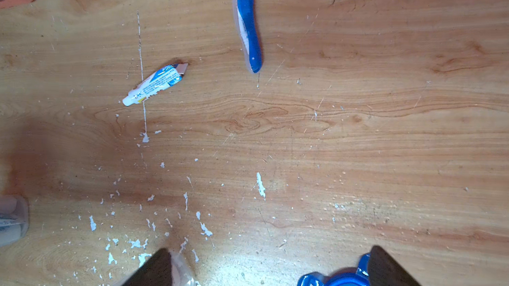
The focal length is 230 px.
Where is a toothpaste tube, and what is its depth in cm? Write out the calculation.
Pixel: (167, 76)
Edges: (122, 100), (186, 66)
Apparent span = √((186 - 122)² + (100 - 66)²) = 72 px
Actual span ≈ 9.6 cm
Depth = focal length × actual span / apparent span = 230 × 9.6 / 72 = 30.7 cm
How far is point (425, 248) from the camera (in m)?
0.250
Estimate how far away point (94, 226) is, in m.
0.308
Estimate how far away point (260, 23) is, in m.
0.282
